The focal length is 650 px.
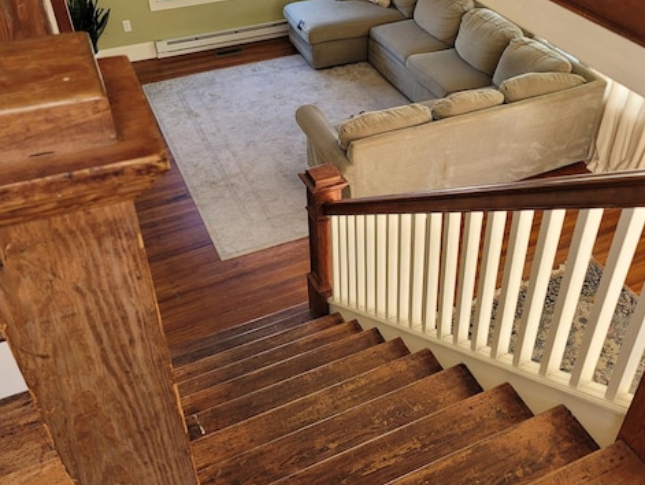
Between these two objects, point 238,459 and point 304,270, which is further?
point 304,270

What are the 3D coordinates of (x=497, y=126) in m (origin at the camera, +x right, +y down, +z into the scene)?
(1.23, -0.81, 4.47)

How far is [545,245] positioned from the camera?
1668mm

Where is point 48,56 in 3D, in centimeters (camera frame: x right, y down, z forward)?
(-21, -14, 51)

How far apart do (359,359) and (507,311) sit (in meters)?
0.79

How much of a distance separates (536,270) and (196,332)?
8.65ft

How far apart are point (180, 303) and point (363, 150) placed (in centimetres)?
151

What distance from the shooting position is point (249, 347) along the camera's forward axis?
313 cm

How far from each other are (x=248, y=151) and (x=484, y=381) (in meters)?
3.78

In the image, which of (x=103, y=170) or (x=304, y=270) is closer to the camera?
(x=103, y=170)

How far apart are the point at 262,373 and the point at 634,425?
1.49 metres

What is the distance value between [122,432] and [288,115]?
213 inches

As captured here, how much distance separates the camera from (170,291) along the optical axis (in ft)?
14.0

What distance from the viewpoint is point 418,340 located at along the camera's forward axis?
2.54m

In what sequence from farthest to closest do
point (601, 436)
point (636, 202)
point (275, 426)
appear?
point (275, 426)
point (601, 436)
point (636, 202)

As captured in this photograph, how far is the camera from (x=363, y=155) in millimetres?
4135

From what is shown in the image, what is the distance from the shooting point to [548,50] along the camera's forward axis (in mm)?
4915

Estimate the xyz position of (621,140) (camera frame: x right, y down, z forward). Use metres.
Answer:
(2.26, -0.77, 4.77)

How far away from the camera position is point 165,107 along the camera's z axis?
20.3 feet

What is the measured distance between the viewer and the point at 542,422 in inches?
68.5

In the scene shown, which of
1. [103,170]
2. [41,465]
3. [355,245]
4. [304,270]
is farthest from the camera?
[304,270]

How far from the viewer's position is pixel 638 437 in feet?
5.11

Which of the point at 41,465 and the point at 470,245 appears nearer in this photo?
the point at 41,465
